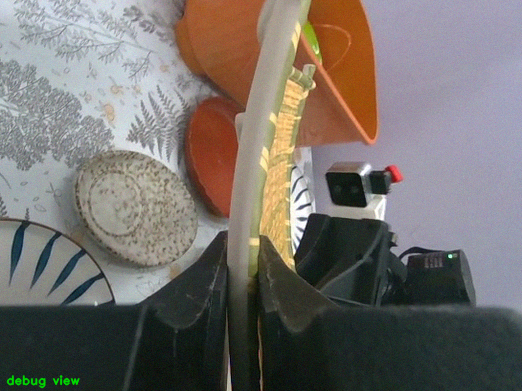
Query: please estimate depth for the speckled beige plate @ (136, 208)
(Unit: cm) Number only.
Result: 38.4
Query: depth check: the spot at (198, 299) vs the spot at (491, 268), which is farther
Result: spot at (491, 268)
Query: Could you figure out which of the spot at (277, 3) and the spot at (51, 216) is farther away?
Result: spot at (51, 216)
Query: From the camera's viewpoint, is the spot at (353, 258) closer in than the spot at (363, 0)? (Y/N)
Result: Y
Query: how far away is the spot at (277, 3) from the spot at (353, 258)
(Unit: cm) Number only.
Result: 26.4
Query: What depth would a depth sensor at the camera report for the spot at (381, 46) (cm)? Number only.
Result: 83.3
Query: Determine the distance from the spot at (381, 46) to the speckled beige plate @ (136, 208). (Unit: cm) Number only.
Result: 68.8
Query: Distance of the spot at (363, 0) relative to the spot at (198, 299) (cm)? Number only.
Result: 94.4
